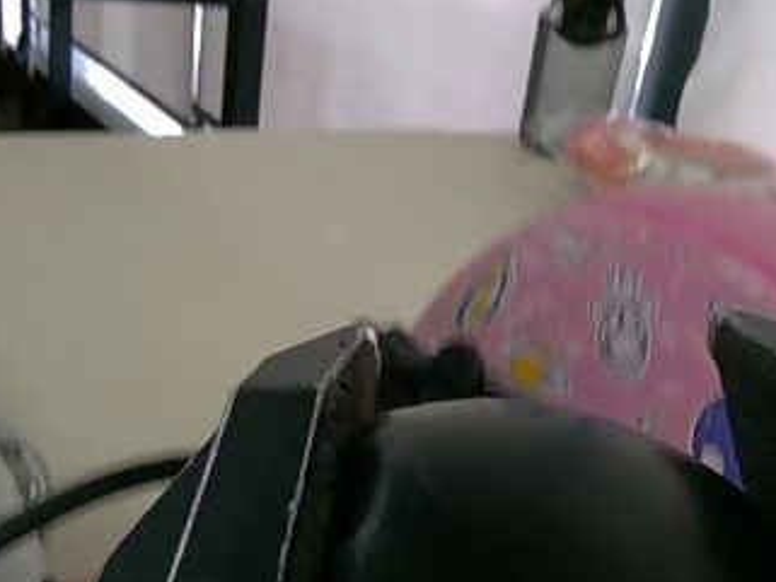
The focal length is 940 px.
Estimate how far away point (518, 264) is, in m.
0.240
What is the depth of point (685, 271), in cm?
21.6
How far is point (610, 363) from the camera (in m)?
0.203
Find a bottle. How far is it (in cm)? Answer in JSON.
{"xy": [583, 35], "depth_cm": 89.0}
